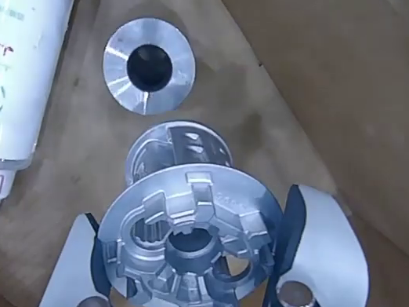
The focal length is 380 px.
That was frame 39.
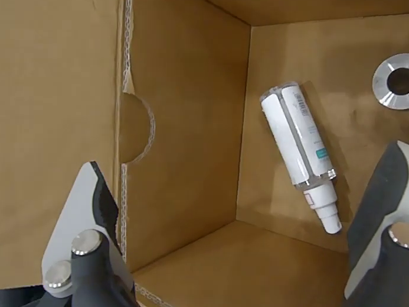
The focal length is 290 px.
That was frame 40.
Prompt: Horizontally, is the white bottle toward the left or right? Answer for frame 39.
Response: Left

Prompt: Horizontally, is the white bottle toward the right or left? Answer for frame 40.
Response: Right

